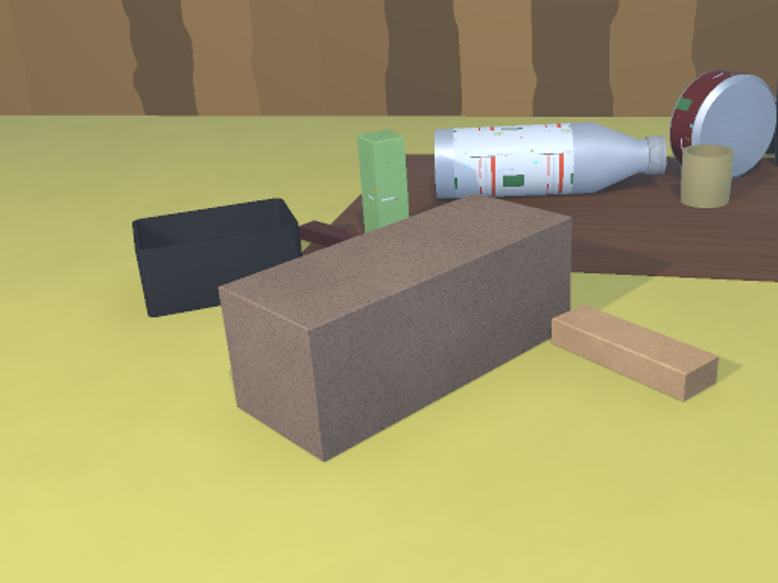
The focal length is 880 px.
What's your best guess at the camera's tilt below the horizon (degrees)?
24
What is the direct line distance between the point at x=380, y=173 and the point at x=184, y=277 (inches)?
6
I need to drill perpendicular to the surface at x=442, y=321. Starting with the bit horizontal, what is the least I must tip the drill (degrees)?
0
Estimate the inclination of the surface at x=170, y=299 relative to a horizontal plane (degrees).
90
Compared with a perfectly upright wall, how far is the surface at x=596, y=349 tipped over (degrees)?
0
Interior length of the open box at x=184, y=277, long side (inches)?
4
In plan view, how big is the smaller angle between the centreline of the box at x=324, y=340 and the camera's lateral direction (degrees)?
42
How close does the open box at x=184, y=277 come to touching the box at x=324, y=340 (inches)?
4
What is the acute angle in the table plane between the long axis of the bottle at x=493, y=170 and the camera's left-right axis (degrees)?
5
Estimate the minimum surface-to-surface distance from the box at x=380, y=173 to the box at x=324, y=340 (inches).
4
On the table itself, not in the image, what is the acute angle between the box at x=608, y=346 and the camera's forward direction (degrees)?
35
